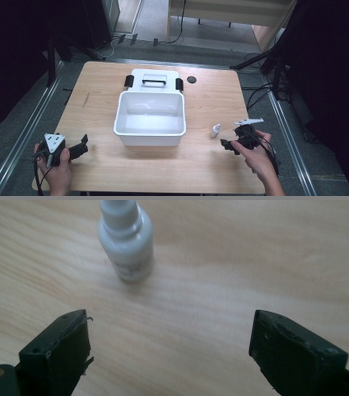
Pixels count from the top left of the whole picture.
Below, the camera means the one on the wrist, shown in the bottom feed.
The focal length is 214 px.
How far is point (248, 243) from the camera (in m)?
0.166
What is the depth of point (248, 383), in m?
0.148
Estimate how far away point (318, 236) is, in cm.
16.6
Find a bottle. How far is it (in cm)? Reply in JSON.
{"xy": [126, 238], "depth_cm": 10.9}
